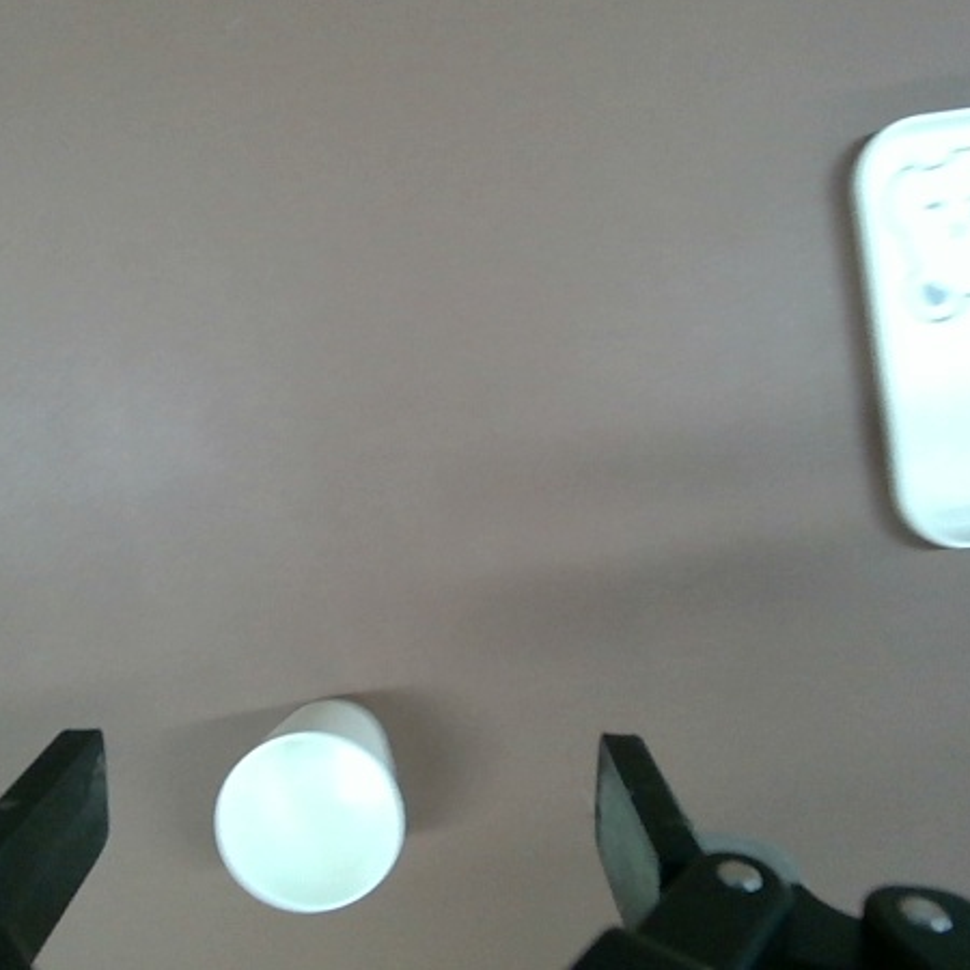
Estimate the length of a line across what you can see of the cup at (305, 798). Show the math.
Real size ≈ 7.4 cm
Edge pixels: (258, 746), (380, 882)
Size in the image = √((380 − 258)² + (882 − 746)²) = 183 px
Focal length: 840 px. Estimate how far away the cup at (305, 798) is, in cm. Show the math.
Depth = focal length × real size ÷ size in the image = 840 × 7.4 ÷ 183 = 34.0 cm
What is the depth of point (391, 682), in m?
0.434
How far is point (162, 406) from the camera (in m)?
0.430
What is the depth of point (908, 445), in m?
0.431
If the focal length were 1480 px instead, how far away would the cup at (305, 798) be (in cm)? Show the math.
Depth = focal length × real size ÷ size in the image = 1480 × 7.4 ÷ 183 = 59.8 cm
